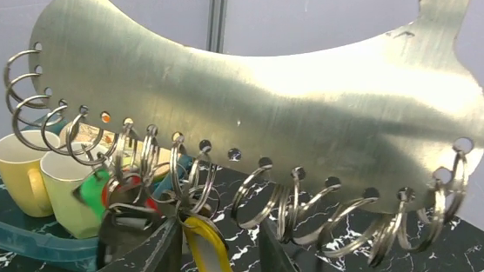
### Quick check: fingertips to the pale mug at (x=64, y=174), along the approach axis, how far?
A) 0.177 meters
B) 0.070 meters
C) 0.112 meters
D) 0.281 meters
A)

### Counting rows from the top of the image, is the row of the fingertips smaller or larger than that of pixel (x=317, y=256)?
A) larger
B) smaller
B)

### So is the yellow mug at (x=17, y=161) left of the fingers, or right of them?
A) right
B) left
B)

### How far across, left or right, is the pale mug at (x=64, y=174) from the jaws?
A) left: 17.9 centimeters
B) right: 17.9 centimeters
A)

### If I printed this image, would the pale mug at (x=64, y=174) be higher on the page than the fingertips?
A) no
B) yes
B)

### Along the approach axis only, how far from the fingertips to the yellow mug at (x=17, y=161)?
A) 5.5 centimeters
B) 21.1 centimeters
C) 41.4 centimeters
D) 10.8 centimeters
B)

